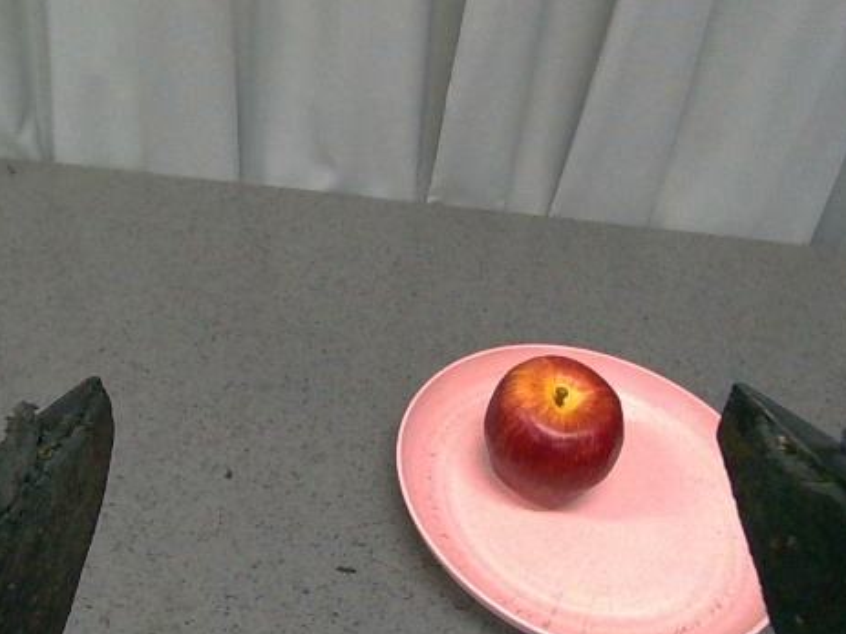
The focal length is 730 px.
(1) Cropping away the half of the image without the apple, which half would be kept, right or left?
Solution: right
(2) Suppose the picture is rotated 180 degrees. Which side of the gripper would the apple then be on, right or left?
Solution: left
